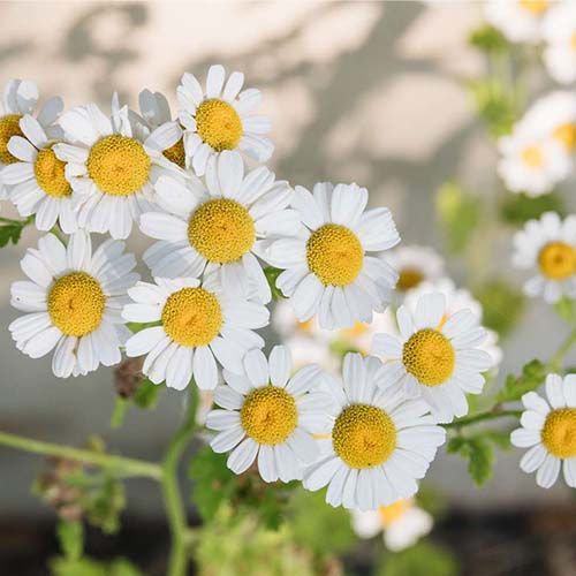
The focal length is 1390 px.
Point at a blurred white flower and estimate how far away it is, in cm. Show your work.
Position in the image: (394, 524)
Endpoints: (353, 523), (432, 524)
Size in pixels = sqrt((432 - 353)^2 + (524 - 523)^2) = 79 px
True size: about 1.7 cm
Distance = focal length * true size / size in pixels = 1390 * 1.7 / 79 = 29.9 cm
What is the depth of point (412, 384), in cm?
18.9
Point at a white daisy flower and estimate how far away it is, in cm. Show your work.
Position in the image: (373, 440)
Endpoints: (365, 509), (383, 364)
Size in pixels = sqrt((383 - 365)^2 + (509 - 364)^2) = 146 px
True size: about 2.0 cm
Distance = focal length * true size / size in pixels = 1390 * 2.0 / 146 = 19.0 cm
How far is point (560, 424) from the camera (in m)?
0.196
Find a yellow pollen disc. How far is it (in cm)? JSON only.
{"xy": [221, 230], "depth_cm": 18.4}
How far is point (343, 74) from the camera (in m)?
0.273
